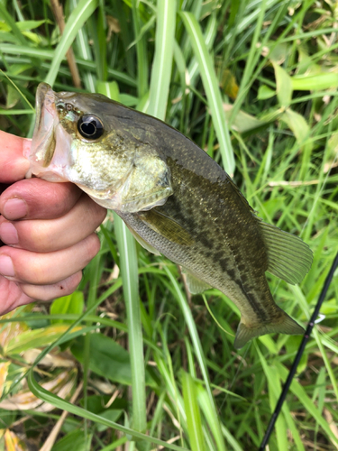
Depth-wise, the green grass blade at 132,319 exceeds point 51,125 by seventy-one millimetres.
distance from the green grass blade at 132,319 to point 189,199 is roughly ninety-three millimetres
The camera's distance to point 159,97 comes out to two hundred twenty millimetres.
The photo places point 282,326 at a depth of two hundred thirty-eight millimetres.
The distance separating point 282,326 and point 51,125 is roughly one hundred ninety millimetres.
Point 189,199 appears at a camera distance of one hundred eighty-five millimetres.
